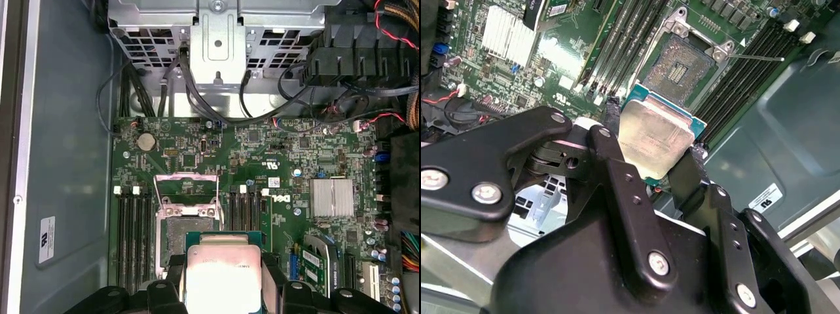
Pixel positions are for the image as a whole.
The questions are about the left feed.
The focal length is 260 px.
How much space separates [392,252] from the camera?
278mm

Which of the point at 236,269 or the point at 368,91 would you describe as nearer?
the point at 236,269

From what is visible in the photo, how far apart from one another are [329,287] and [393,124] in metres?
0.181

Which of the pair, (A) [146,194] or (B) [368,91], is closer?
(B) [368,91]

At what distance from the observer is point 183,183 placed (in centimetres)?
29.4

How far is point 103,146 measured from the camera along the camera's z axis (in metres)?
0.278

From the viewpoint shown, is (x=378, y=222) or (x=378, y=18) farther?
(x=378, y=222)

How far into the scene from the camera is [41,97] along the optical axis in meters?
0.174

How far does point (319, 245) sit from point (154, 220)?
0.170 meters

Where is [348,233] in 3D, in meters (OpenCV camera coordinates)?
(0.158, 0.083, 0.289)

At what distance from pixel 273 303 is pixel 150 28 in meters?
0.232

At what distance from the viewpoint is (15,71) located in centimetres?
15.1

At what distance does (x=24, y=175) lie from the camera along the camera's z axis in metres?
0.146

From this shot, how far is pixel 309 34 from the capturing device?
23.8 centimetres

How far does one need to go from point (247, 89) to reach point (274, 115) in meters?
0.050

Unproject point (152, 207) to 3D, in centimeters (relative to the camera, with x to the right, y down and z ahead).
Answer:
(-6.2, 5.4, 29.1)

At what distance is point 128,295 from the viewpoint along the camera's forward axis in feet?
0.334
